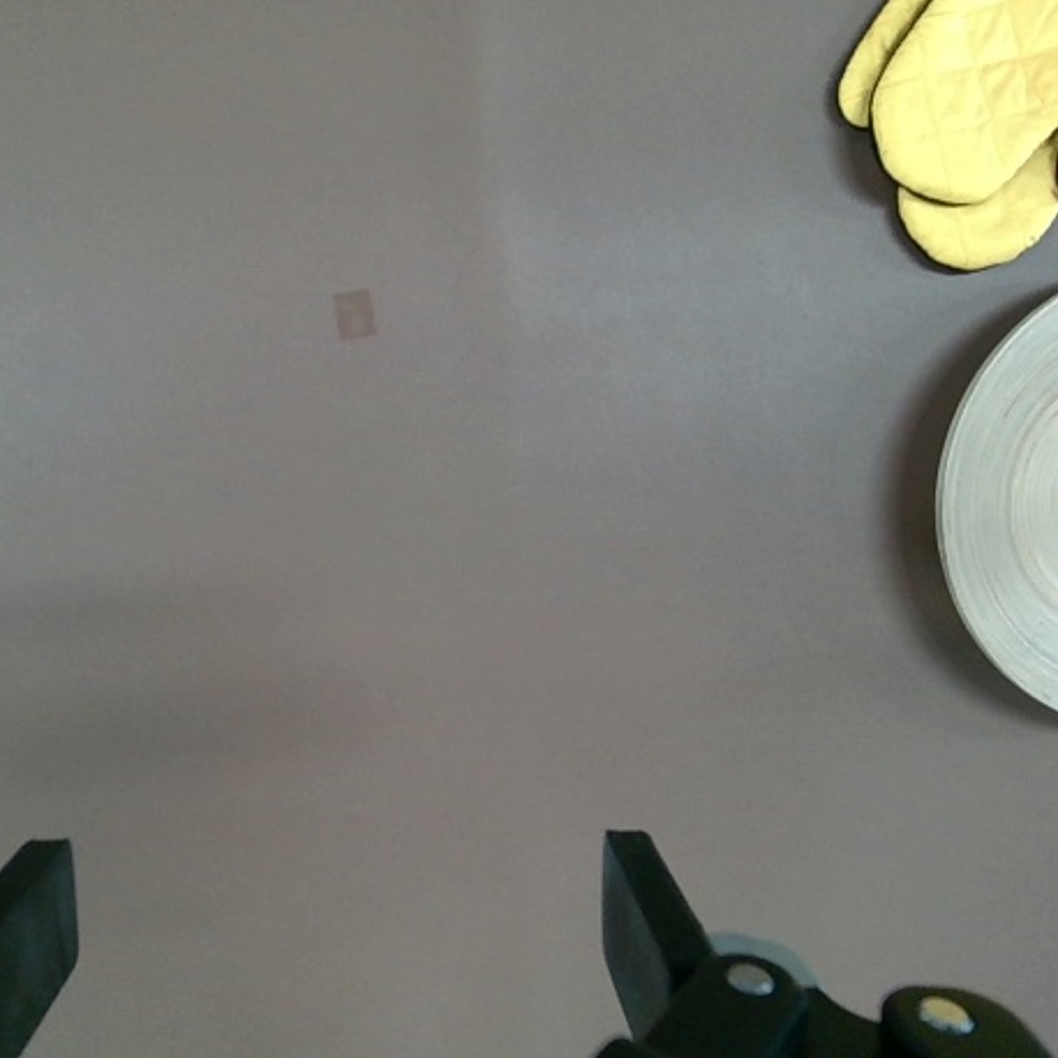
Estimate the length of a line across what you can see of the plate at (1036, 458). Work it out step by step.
Actual size ~ 24.2 cm
Opposite edges: (1034, 310), (1034, 696)
Size in pixels = 696 - 310 = 386 px
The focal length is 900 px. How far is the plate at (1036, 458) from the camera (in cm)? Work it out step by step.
Depth = focal length * actual size / size in pixels = 900 * 24.2 / 386 = 56.4 cm
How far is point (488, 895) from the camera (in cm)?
61.5
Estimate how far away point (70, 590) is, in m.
0.598
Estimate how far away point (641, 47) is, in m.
0.563
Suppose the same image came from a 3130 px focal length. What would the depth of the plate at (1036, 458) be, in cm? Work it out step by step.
Depth = focal length * actual size / size in pixels = 3130 * 24.2 / 386 = 196.2 cm
